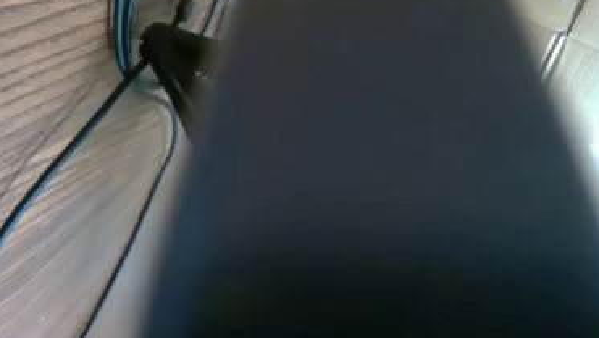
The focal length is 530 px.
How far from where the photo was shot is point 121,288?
52.9 centimetres

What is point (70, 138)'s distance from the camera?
302mm

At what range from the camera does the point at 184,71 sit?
1.026ft

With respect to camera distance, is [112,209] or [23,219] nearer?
[23,219]

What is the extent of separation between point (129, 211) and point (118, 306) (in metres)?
0.137

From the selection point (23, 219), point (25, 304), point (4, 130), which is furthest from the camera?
point (25, 304)

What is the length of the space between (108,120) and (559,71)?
77.8 cm

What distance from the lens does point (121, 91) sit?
0.335m

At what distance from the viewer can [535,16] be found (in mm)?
828

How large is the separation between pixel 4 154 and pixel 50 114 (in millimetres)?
31

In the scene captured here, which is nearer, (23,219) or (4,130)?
(4,130)

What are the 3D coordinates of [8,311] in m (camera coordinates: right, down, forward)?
(-0.161, 0.079, 0.321)

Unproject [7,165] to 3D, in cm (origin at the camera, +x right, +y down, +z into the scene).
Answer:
(-13.2, -0.2, 25.6)

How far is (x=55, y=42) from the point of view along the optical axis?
249 millimetres

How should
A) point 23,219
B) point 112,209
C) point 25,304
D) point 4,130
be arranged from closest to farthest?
1. point 4,130
2. point 23,219
3. point 25,304
4. point 112,209

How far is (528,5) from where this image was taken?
0.823 m

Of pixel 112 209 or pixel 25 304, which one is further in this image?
pixel 112 209

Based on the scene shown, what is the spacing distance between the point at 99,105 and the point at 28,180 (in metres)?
0.062

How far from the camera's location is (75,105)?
0.293 m

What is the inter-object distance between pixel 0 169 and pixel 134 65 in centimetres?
11.2

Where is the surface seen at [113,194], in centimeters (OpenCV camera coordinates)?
(-13.5, 1.8, 40.6)

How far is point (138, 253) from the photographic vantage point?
0.535 metres

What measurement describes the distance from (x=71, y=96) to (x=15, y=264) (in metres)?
0.097
